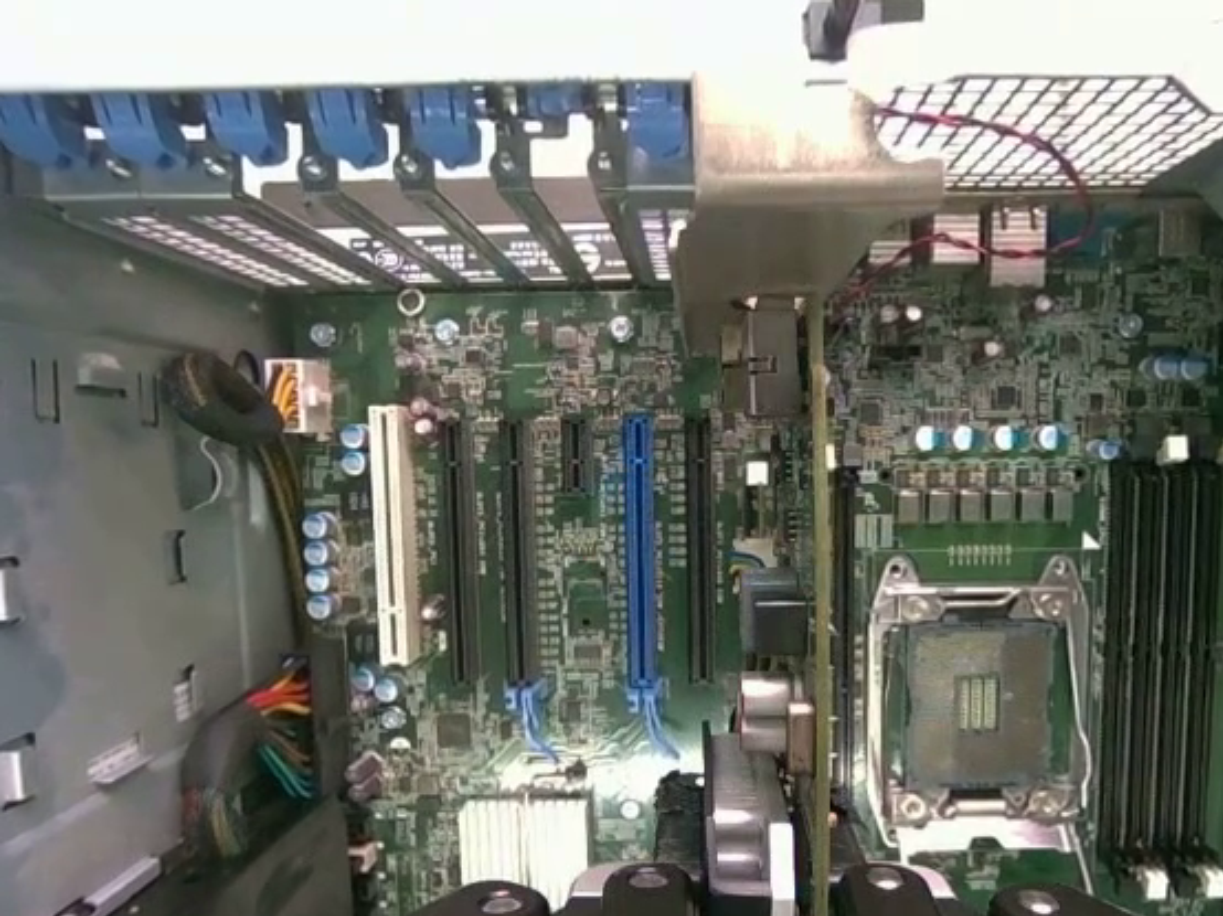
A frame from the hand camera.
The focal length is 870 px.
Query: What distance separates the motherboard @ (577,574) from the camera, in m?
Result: Around 0.297 m.
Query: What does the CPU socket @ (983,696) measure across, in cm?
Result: Around 7.6 cm across.
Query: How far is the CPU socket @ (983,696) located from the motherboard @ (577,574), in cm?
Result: roughly 14.6 cm
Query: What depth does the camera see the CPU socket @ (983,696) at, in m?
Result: I'd say 0.300 m.
